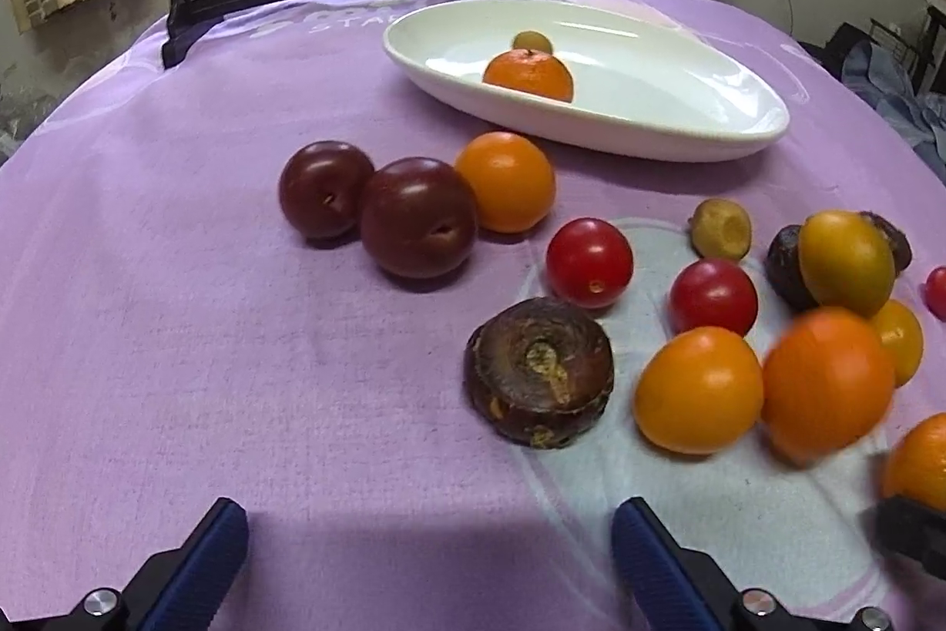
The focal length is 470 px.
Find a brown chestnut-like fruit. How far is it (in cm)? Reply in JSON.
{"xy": [541, 367], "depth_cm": 12.0}
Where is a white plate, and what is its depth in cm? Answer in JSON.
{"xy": [652, 92], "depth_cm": 24.4}
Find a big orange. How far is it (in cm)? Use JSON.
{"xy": [511, 176], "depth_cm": 15.4}
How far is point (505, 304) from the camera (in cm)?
15.6
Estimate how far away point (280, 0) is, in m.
0.37
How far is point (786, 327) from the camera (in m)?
0.15
